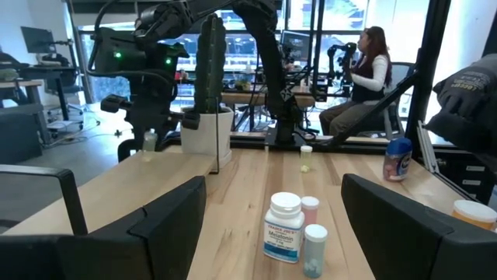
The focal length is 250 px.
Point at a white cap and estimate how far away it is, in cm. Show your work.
Position in the image: (316, 232)
Edges: (304, 233), (327, 233)
Size in the image = 327 - 304 = 23 px
Actual size ≈ 2.6 cm
Distance = focal length · actual size / size in the image = 250 · 2.6 / 23 = 28.3 cm
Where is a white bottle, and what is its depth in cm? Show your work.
Position in the image: (283, 220)
Edges: (279, 259), (287, 192)
Size in the image = √((287 - 279)² + (259 - 192)²) = 67 px
Actual size ≈ 9.0 cm
Distance = focal length · actual size / size in the image = 250 · 9.0 / 67 = 33.6 cm
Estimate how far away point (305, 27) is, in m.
3.401
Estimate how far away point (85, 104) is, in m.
4.514
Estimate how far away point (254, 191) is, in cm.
52.0
